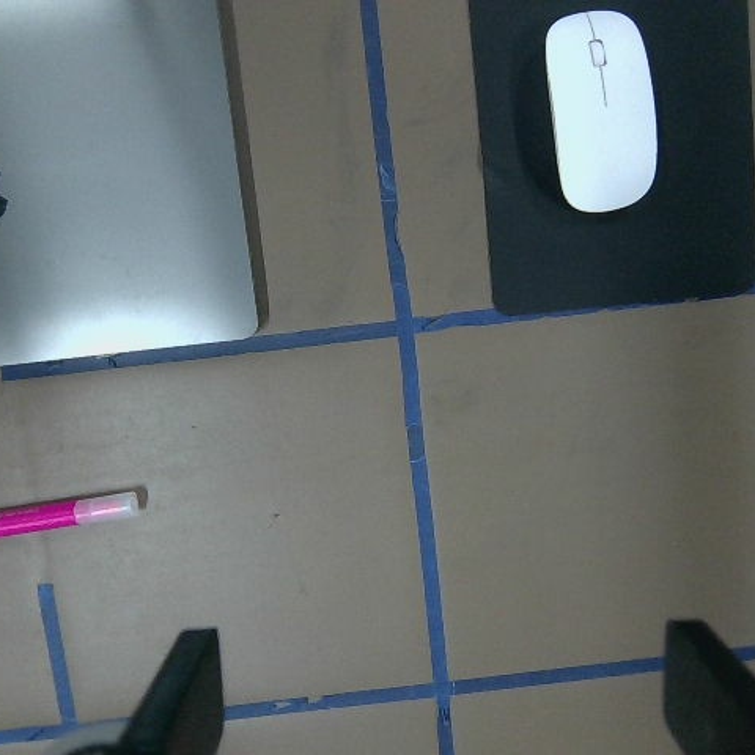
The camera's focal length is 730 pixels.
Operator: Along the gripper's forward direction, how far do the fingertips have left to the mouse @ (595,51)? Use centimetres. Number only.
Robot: 27.5
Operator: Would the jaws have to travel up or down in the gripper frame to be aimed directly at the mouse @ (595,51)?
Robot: up
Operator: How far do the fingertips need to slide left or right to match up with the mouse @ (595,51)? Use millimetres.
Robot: 106 to the right
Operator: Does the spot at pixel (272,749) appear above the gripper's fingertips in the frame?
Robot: no
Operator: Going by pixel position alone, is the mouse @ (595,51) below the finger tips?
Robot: no
